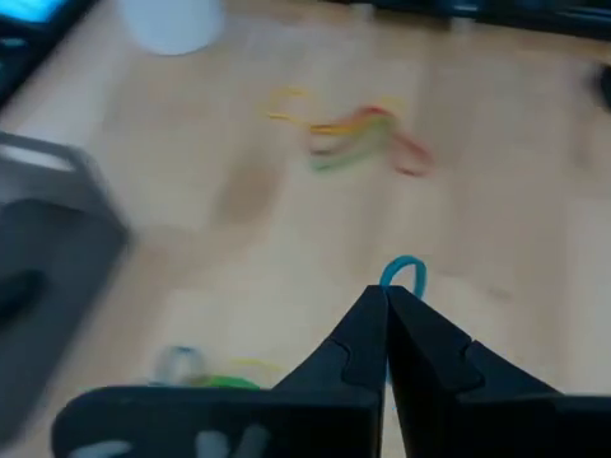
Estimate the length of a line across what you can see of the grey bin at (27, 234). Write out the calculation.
Physical size ≈ 18.5 cm
Opposite edges: (26, 139), (26, 419)
Size in the image = 419 - 139 = 280 px
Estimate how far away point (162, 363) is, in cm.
28.3
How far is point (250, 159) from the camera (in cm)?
36.6
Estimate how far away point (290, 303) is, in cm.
30.2
